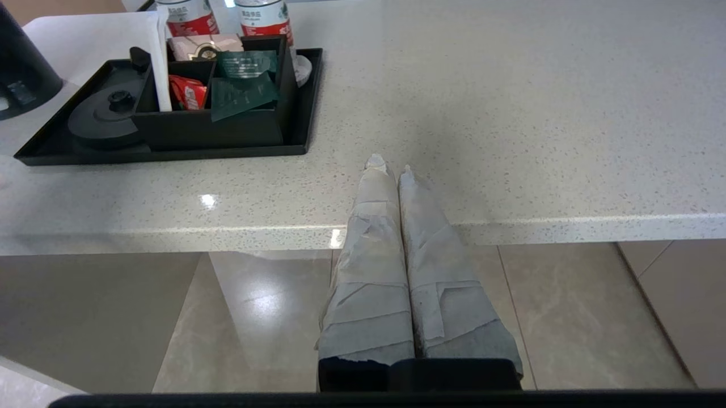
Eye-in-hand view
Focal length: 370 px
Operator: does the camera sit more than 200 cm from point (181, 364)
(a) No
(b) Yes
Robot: a
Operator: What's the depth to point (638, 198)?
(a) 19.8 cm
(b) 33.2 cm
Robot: b
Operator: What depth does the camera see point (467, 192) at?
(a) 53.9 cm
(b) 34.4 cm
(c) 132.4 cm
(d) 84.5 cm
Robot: b
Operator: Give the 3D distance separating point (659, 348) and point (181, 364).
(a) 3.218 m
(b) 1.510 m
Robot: b
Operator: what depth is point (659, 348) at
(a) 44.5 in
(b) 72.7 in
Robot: a
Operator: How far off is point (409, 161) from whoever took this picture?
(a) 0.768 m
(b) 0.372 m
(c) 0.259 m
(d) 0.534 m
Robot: b
